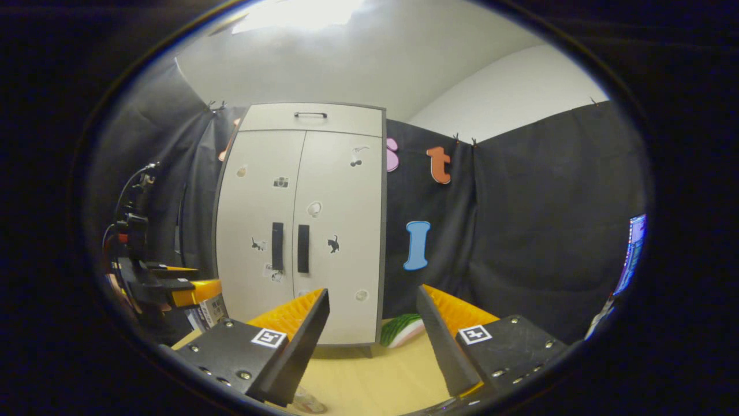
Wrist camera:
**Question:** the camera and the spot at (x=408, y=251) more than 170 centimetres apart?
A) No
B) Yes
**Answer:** A)

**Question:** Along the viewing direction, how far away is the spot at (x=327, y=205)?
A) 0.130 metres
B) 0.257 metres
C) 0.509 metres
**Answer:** C)

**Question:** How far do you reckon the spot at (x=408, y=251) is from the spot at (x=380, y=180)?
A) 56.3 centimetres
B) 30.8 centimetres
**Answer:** A)

